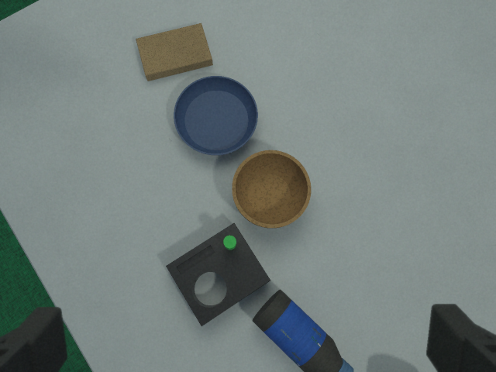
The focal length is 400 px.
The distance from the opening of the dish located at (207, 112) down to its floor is 1.7 centimetres.
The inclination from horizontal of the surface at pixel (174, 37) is 0°.
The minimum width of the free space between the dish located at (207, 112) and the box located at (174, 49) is 2.4 centimetres.
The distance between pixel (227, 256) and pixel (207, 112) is 17.2 centimetres.
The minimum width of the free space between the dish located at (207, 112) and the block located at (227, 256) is 7.8 centimetres.
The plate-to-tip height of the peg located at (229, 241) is 3.1 centimetres.
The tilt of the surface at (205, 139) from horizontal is 0°.
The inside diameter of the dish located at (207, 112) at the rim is 9.3 centimetres.
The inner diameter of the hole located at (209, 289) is 3.6 centimetres.
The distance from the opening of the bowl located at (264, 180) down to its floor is 3.4 centimetres.
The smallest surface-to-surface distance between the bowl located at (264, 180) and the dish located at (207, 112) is 2.1 centimetres.
